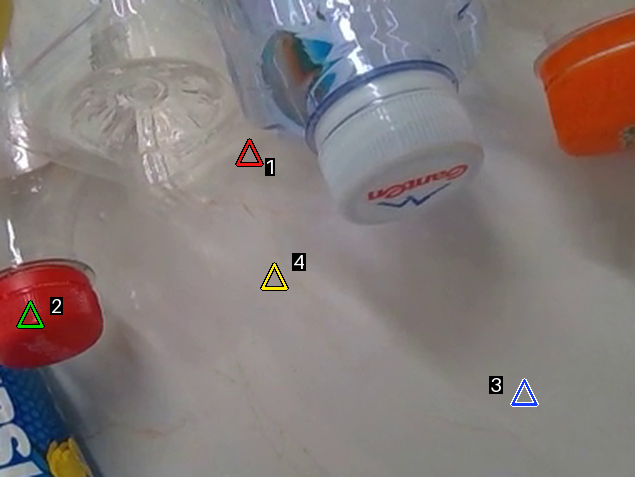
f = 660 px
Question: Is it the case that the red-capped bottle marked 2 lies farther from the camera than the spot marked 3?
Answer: yes

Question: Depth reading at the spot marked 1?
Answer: 18.9 cm

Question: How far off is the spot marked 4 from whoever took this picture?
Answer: 17.8 cm

